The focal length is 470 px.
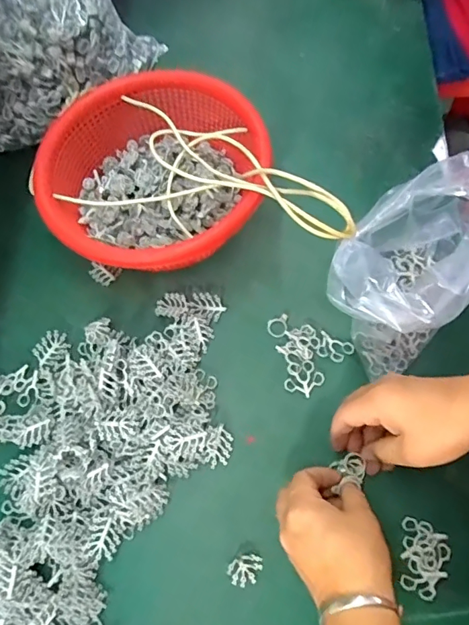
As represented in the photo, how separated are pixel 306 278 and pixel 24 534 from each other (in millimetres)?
346

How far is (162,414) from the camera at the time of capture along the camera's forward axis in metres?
0.430

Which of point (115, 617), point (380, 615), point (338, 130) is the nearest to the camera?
point (380, 615)

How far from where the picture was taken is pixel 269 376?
1.481 feet

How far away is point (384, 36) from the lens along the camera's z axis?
602mm

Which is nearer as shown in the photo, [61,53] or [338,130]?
[61,53]

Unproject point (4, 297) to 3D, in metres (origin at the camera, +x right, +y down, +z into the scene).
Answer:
(-0.248, -0.016, 0.507)

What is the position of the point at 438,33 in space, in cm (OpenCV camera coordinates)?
(36.7, -50.1, 84.6)

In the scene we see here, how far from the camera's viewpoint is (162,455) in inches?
16.52

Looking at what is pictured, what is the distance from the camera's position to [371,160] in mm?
550

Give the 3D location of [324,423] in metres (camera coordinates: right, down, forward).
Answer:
(0.082, 0.102, 0.430)

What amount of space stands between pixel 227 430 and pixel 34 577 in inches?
7.72

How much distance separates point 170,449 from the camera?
1.353 feet

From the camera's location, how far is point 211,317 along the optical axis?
1.561ft

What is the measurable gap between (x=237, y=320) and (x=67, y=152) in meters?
0.252

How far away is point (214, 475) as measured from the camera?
1.367 ft

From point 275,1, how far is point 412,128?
10.92 inches

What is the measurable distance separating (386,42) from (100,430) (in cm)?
57.6

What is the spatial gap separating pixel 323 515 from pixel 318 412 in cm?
11.8

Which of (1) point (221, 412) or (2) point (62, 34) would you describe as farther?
(2) point (62, 34)

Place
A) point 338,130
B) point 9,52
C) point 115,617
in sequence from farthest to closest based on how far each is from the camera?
1. point 338,130
2. point 9,52
3. point 115,617

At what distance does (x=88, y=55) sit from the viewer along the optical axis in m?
0.520

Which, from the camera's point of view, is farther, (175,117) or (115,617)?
(175,117)
